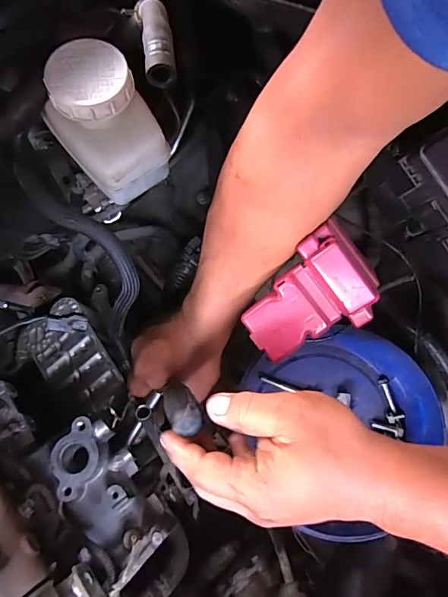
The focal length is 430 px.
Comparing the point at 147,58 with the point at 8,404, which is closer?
the point at 147,58

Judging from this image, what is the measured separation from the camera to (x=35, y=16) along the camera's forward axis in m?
0.323

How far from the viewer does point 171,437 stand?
28.7cm

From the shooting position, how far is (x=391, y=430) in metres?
0.474

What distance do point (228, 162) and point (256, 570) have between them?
0.430 m

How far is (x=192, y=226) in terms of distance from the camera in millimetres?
565

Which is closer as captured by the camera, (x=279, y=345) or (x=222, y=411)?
(x=222, y=411)

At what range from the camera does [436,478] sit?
24.1cm

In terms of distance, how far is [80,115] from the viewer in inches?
11.02

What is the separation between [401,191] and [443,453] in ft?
0.678

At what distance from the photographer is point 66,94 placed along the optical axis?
27.5 cm

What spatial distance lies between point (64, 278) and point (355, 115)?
1.712 feet

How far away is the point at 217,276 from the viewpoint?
14.51 inches

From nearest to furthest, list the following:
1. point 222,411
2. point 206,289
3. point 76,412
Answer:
point 222,411
point 206,289
point 76,412

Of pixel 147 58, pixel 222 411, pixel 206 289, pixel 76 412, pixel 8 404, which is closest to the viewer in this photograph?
pixel 147 58

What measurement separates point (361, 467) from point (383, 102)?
0.212m

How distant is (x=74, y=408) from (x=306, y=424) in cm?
34.6

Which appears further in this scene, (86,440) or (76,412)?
(76,412)

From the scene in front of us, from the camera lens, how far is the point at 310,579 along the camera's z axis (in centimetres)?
42.6

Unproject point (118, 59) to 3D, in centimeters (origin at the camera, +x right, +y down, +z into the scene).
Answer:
(-7.0, -15.8, 28.5)

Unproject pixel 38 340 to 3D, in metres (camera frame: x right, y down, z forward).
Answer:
(-0.237, 0.054, 0.550)

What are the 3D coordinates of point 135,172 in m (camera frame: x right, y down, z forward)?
(-0.065, -0.092, 0.315)

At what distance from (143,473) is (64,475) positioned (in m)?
0.161
